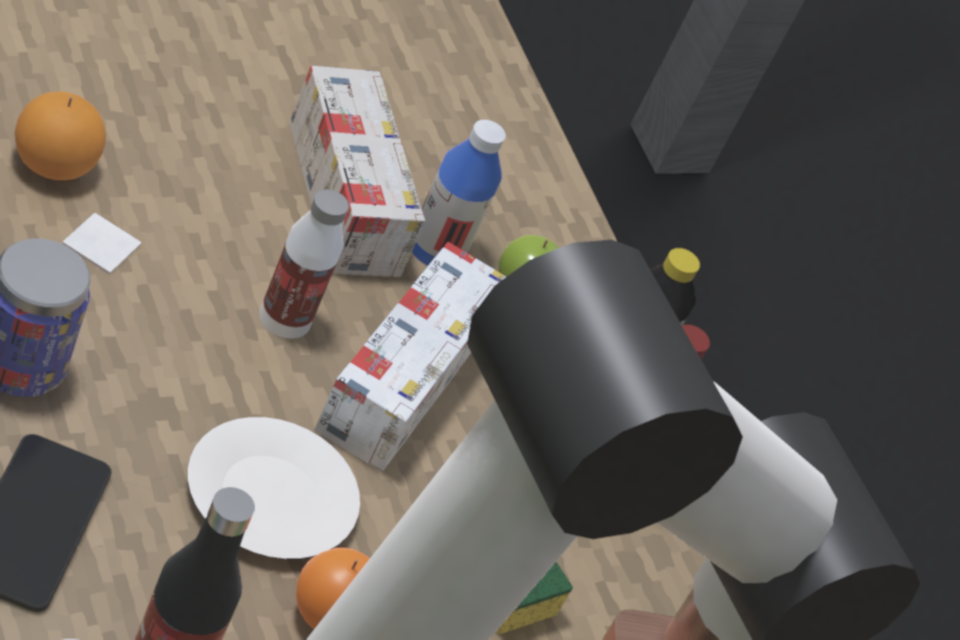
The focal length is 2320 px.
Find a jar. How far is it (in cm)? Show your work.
Pixel: (39, 314)
Edges: (45, 239), (45, 393)
Apparent span = 393 - 239 = 154 px
Real span ≈ 13.0 cm
Distance from the camera = focal length · real span / apparent span = 2320 · 13.0 / 154 = 195.8 cm
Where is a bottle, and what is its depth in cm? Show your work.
Pixel: (461, 192)
Edges: (433, 181), (488, 206)
Apparent span = √((488 - 433)² + (206 - 181)²) = 60 px
Real span ≈ 5.6 cm
Distance from the camera = focal length · real span / apparent span = 2320 · 5.6 / 60 = 216.5 cm
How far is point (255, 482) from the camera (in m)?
1.929
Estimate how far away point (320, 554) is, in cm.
183.6
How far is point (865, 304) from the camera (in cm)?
364.8
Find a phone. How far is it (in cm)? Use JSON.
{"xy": [44, 516], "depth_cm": 183.0}
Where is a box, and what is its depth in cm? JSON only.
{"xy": [407, 359], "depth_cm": 198.8}
